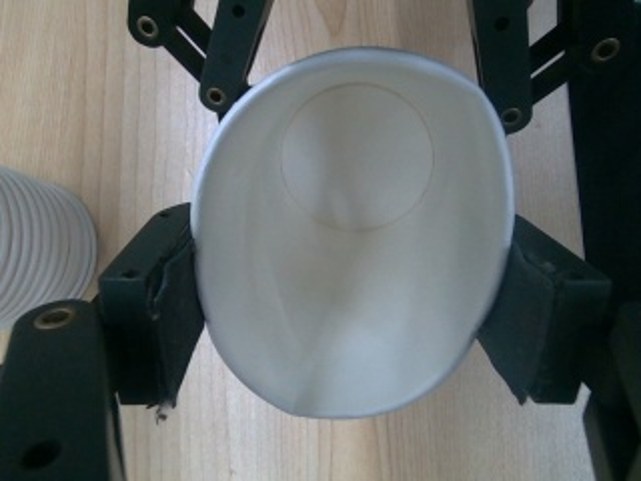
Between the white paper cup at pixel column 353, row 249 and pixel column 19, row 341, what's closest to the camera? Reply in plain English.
Of the white paper cup at pixel column 353, row 249 and pixel column 19, row 341, the one in front from the camera's view is pixel column 19, row 341.

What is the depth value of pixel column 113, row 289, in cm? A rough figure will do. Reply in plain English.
Looking through the camera, pixel column 113, row 289 is about 7 centimetres away.

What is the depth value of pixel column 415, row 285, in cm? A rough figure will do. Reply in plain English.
Pixel column 415, row 285 appears at a camera distance of 11 centimetres.

